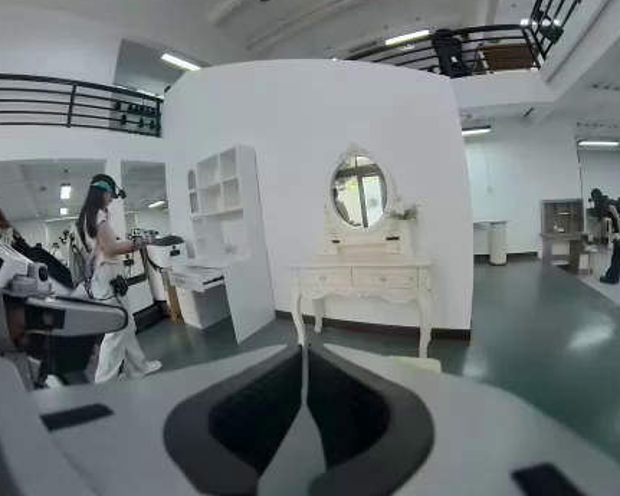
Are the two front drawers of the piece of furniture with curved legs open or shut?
They are shut
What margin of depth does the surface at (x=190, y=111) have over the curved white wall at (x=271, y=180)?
Depth difference is 0.3 meters.
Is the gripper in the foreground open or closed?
The gripper is closed.
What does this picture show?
A gripper points towards a white wall in a large indoor space, with a dressing table and mirror, a white desk with shelves, and a person standing near equipment on the left.
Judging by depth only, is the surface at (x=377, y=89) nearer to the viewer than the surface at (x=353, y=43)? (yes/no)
yes
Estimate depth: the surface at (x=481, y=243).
It's about 3.0 meters away.
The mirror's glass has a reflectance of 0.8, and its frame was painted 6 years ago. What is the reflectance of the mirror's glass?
The reflectance of the mirror's glass is 0.8.
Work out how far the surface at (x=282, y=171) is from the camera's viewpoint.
Looks like 1.8 meters.
